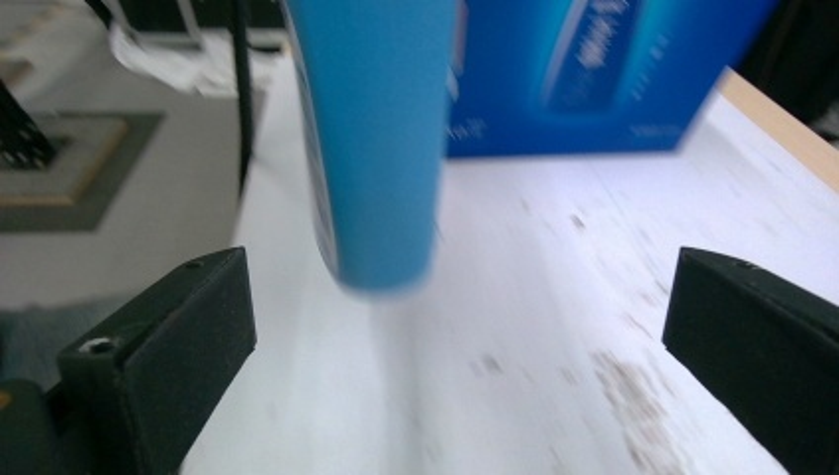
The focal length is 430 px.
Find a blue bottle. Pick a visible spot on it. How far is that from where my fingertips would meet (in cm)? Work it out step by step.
Where the fingertips would meet: at (452, 262), depth ~ 11.2 cm
Blue bottle: at (371, 44), depth ~ 10.3 cm
Forward = object depth - fingertip depth = 10.3 - 11.2 = -0.9 cm
Right of the fingertips ~ -2.0 cm
Down from the fingertips ~ -5.3 cm
Distance = sqrt(forward**2 + right**2 + down**2) = sqrt((-0.9)**2 + (-2.0)**2 + (-5.3)**2) = 5.7 cm
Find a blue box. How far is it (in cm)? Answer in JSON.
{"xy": [584, 74], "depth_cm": 33.1}
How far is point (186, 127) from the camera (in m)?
1.468
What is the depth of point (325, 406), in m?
0.228
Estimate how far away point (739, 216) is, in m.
0.347
